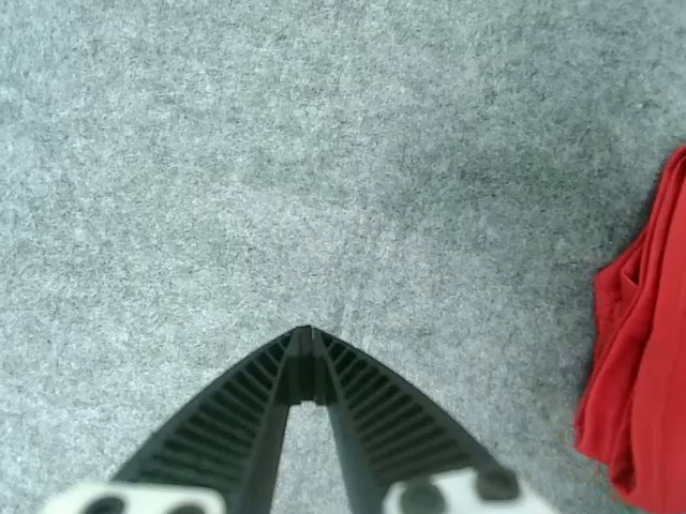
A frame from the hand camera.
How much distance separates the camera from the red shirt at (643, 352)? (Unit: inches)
approximately 8 inches

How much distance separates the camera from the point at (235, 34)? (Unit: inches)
approximately 9 inches

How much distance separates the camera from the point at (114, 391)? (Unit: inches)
approximately 10 inches

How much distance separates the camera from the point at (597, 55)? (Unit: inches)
approximately 9 inches

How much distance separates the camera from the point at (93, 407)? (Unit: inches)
approximately 10 inches

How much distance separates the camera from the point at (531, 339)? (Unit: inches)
approximately 9 inches

